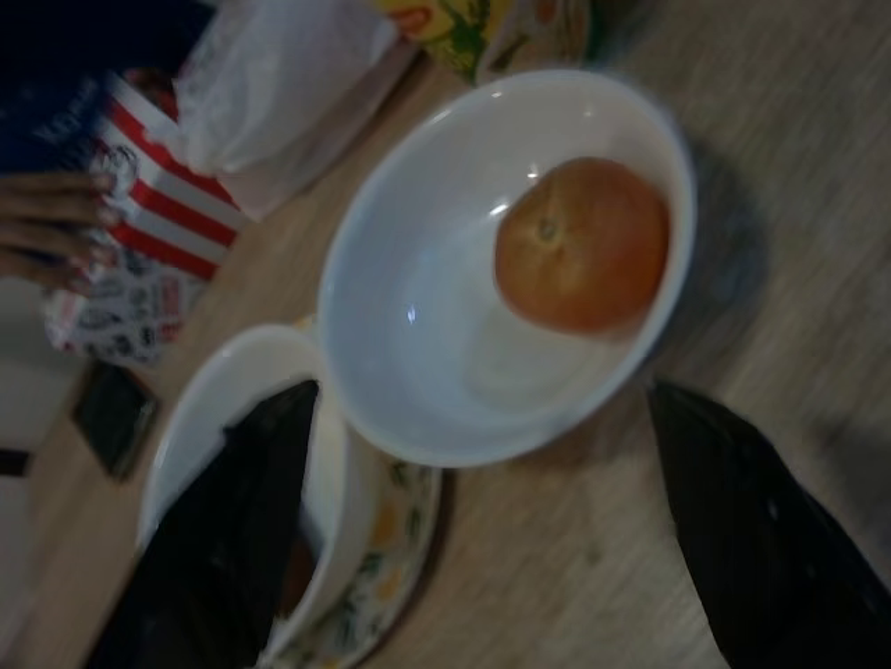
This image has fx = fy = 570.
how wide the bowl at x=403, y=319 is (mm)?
150 mm
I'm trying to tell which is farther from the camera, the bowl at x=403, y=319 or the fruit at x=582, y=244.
the bowl
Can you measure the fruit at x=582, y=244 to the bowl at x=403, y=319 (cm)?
10 cm
